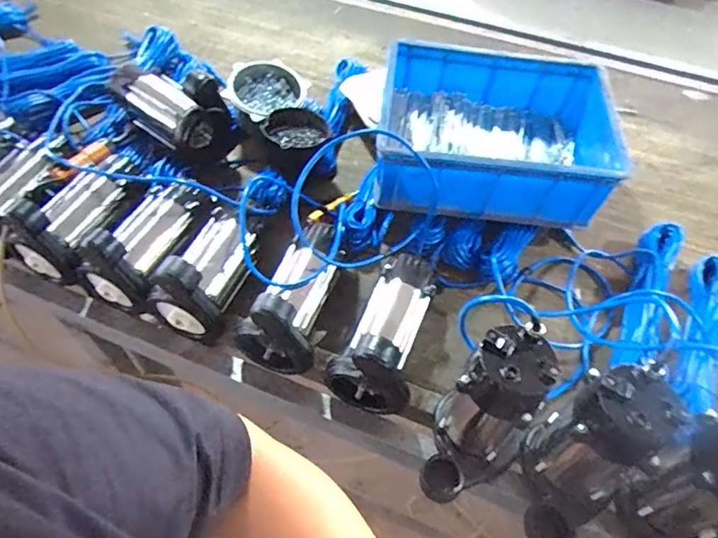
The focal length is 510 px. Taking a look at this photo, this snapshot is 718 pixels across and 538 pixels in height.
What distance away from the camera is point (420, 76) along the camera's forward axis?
3.284 feet

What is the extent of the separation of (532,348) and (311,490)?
0.317 m

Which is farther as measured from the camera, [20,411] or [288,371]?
[288,371]

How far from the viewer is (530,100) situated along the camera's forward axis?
39.82 inches

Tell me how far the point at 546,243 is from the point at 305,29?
91.2 centimetres

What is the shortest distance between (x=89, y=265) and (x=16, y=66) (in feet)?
2.369

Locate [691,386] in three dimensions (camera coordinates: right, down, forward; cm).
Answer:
(49.8, 17.5, 76.1)

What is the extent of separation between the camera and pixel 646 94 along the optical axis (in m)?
1.248

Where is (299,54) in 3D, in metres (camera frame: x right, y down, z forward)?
(-0.159, -0.577, 1.365)

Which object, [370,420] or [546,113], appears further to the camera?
[546,113]

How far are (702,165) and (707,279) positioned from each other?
0.383m

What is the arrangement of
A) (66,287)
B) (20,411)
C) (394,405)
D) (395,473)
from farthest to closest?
(395,473) → (66,287) → (394,405) → (20,411)

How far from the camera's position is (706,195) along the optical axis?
1.063 meters

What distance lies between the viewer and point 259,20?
55.21 inches

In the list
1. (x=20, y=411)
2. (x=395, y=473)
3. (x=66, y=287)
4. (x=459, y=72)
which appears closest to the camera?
(x=20, y=411)

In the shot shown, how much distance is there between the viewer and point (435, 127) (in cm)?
100.5

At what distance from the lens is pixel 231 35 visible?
1341 millimetres

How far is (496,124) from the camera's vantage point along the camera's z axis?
102.2cm

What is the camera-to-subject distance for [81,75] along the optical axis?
113.6cm

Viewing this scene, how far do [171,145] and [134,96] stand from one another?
5.00 inches

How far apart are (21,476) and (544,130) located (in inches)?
42.10

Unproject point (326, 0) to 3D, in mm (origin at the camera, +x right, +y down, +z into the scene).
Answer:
(-92, -749, 1417)

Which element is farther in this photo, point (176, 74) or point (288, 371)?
point (176, 74)
